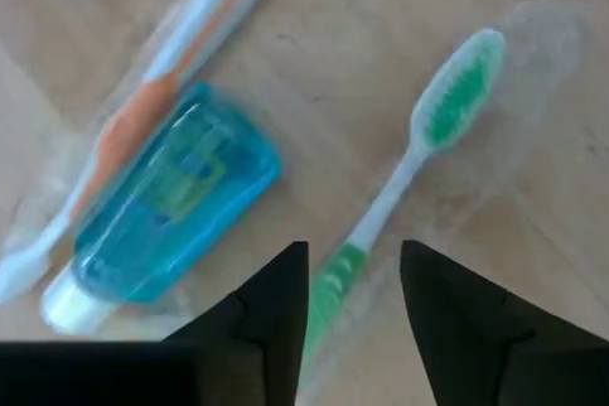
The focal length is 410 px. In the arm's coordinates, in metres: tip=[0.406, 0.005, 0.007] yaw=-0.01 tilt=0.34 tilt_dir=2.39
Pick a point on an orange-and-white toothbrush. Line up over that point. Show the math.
Orange-and-white toothbrush: at (148, 85)
Where the gripper would land: (362, 237)
Gap right in the picture ≈ -0.069 m
Gap up in the picture ≈ 0.048 m
Picture right, in the arm's axes = (cos(yaw), sin(yaw)) = (cos(-0.01), sin(-0.01)) = (1.000, -0.010)
Picture up, in the arm's axes = (-sin(yaw), cos(yaw)) = (0.010, 1.000)
Move = gap right * picture right + gap up * picture up = -0.069 * (1.000, -0.010) + 0.048 * (0.010, 1.000) = (-0.069, 0.049) m
Goal = tip + move = (0.406, 0.005) + (-0.069, 0.049) = (0.337, 0.054) m
Length of the move = sqrt((-0.069)^2 + 0.049^2) = 0.085 m
Lined up to begin with (within 0.02 m)? 0.085 >= 0.02, so no
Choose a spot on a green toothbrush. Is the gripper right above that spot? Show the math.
Green toothbrush: at (414, 168)
Where the gripper would land: (362, 237)
Gap right in the picture ≈ 0.015 m
Gap up in the picture ≈ 0.022 m
Picture right, in the arm's axes = (cos(yaw), sin(yaw)) = (cos(-0.01), sin(-0.01)) = (1.000, -0.010)
Picture up, in the arm's axes = (-sin(yaw), cos(yaw)) = (0.010, 1.000)
Move = gap right * picture right + gap up * picture up = 0.015 * (1.000, -0.010) + 0.022 * (0.010, 1.000) = (0.015, 0.022) m
Goal = tip + move = (0.406, 0.005) + (0.015, 0.022) = (0.421, 0.027) m
Length of the move = sqrt(0.015^2 + 0.022^2) = 0.027 m
Lined up (within 0.02 m)? 0.027 >= 0.02, so no
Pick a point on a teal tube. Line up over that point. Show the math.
Teal tube: at (167, 198)
Where the gripper would land: (362, 237)
Gap right in the picture ≈ -0.059 m
Gap up in the picture ≈ 0.012 m
Picture right, in the arm's axes = (cos(yaw), sin(yaw)) = (cos(-0.01), sin(-0.01)) = (1.000, -0.010)
Picture up, in the arm's axes = (-sin(yaw), cos(yaw)) = (0.010, 1.000)
Move = gap right * picture right + gap up * picture up = -0.059 * (1.000, -0.010) + 0.012 * (0.010, 1.000) = (-0.059, 0.013) m
Goal = tip + move = (0.406, 0.005) + (-0.059, 0.013) = (0.347, 0.018) m
Length of the move = sqrt((-0.059)^2 + 0.013^2) = 0.060 m
Lined up to begin with (within 0.02 m)? 0.060 >= 0.02, so no
